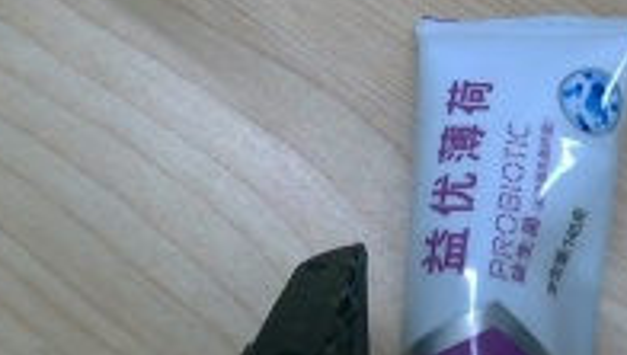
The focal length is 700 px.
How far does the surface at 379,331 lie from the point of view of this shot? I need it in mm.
130 millimetres.
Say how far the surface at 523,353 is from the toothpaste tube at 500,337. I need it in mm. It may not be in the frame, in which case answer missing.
5 millimetres.
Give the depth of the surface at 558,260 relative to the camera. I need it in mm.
112 millimetres.
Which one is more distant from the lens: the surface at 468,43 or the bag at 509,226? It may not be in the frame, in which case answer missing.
missing
